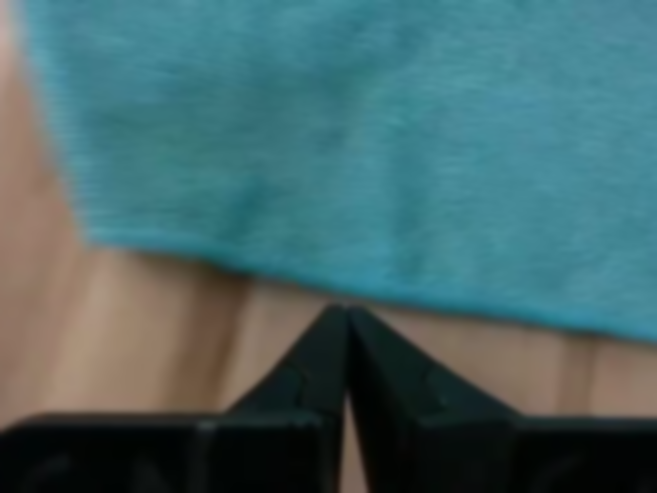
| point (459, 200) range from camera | 125 mm |
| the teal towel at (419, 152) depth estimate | 127 mm |
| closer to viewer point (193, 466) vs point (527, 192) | point (193, 466) |
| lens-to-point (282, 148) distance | 120 mm |
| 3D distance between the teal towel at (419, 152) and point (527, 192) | 33 mm |
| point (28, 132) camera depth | 123 mm |
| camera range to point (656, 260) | 131 mm |
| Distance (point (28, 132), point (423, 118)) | 114 mm |
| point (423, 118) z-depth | 129 mm |
